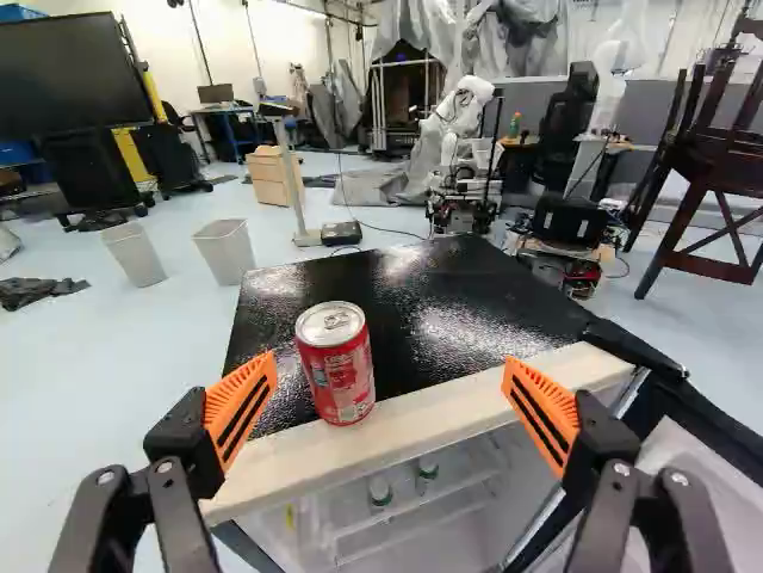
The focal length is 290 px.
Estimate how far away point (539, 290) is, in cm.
43.0
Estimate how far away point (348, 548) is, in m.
0.60
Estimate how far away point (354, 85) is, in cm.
697.8
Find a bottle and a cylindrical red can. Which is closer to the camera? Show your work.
Bottle: at (518, 116), depth ≈ 270.7 cm
Cylindrical red can: at (332, 331), depth ≈ 22.1 cm
Compare the depths: 22.1 < 270.7
Closer to the camera: cylindrical red can
